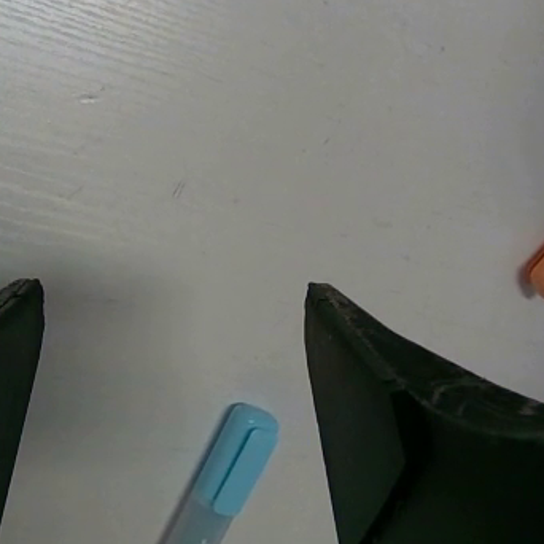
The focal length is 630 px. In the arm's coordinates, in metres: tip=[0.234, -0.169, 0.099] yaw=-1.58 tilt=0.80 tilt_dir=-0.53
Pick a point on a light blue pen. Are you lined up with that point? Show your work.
Light blue pen: at (242, 449)
Going straight down, the gripper lands at: (70, 225)
Gap right in the picture: about 0.066 m
Gap up in the picture: about -0.100 m
Picture right, in the arm's axes = (cos(yaw), sin(yaw)) = (cos(-1.58), sin(-1.58)) = (-0.009, -1.000)
Picture up, in the arm's axes = (-sin(yaw), cos(yaw)) = (1.000, -0.009)
Move = gap right * picture right + gap up * picture up = 0.066 * (-0.009, -1.000) + (-0.100) * (1.000, -0.009) = (-0.101, -0.065) m
New position = tip + move = (0.234, -0.169) + (-0.101, -0.065) = (0.133, -0.234) m
Length of the move = sqrt((-0.101)^2 + (-0.065)^2) = 0.120 m
Lined up (within 0.02 m)? 0.120 >= 0.02, so no
